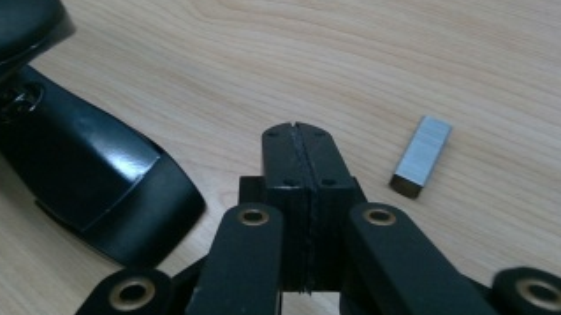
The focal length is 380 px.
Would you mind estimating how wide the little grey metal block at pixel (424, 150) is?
Best guess: 1.2 centimeters.

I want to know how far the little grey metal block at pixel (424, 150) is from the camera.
The little grey metal block at pixel (424, 150) sits about 15.8 centimeters away.

